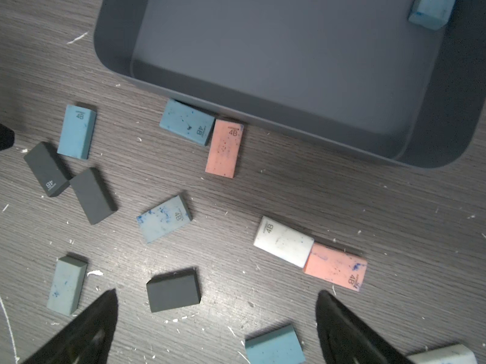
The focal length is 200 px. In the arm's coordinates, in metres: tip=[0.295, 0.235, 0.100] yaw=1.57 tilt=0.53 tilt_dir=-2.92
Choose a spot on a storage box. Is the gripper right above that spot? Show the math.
Storage box: pixel (115, 41)
Where the gripper would land: (236, 249)
Offset right in the picture ≈ -0.098 m
Offset up in the picture ≈ 0.162 m
Picture right, in the arm's axes = (cos(yaw), sin(yaw)) = (cos(1.57), sin(1.57)) = (0.001, 1.000)
Picture up, in the arm's axes = (-sin(yaw), cos(yaw)) = (-1.000, 0.001)
Move = offset right · picture right + offset up · picture up = -0.098 · (0.001, 1.000) + 0.162 · (-1.000, 0.001) = (-0.162, -0.098) m
Goal = tip + move = (0.295, 0.235) + (-0.162, -0.098) = (0.133, 0.137) m
Length of the move = √((-0.162)² + (-0.098)²) = 0.189 m
Lined up (within 0.02 m)? 0.189 ≥ 0.02, so no
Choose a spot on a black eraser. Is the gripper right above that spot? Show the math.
Black eraser: pixel (173, 294)
Where the gripper would land: (236, 249)
Offset right in the picture ≈ -0.053 m
Offset up in the picture ≈ -0.037 m
Picture right, in the arm's axes = (cos(yaw), sin(yaw)) = (cos(1.57), sin(1.57)) = (0.001, 1.000)
Picture up, in the arm's axes = (-sin(yaw), cos(yaw)) = (-1.000, 0.001)
Move = offset right · picture right + offset up · picture up = -0.053 · (0.001, 1.000) + (-0.037) · (-1.000, 0.001) = (0.037, -0.053) m
Goal = tip + move = (0.295, 0.235) + (0.037, -0.053) = (0.332, 0.182) m
Length of the move = √(0.037² + (-0.053)²) = 0.065 m
Lined up (within 0.02 m)? 0.065 ≥ 0.02, so no
